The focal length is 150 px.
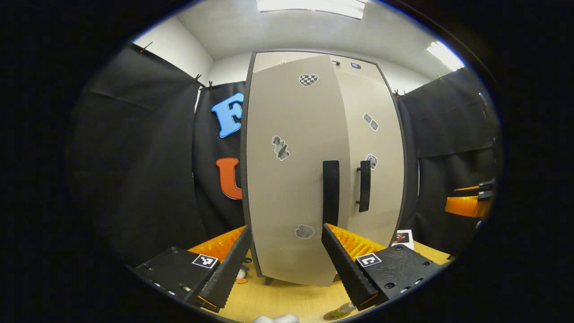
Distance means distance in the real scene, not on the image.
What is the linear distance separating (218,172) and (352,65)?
106.6cm

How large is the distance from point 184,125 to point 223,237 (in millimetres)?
1037

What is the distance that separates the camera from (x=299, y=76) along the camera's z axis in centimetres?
32.6

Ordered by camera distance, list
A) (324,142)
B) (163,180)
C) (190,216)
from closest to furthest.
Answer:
(324,142) → (163,180) → (190,216)

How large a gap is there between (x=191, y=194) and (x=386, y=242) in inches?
45.64

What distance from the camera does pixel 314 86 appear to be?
312mm

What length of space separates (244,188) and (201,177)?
763 mm

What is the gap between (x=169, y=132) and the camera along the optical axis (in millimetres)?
665

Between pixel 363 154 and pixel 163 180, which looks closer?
pixel 363 154

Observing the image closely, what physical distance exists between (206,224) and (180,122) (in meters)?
0.906

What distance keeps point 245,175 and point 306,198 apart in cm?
17.4

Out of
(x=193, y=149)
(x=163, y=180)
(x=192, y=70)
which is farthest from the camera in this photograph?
(x=192, y=70)

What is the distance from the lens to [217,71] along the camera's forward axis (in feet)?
4.647

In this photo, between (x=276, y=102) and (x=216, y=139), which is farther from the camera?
(x=216, y=139)

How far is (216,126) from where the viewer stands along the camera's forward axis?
0.964 m

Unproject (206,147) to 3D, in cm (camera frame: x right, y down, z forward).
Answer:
(-59.3, -13.3, 94.7)

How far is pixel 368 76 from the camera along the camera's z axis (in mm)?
388

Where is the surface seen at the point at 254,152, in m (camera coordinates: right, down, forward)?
(-0.080, -0.032, 0.365)

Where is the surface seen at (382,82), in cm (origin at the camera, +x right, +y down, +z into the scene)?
(38.5, -36.6, 38.5)

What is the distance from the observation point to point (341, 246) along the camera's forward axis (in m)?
0.090

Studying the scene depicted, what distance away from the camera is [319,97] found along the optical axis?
1.013 feet

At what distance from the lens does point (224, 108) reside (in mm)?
973

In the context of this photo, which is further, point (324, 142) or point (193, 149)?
point (193, 149)
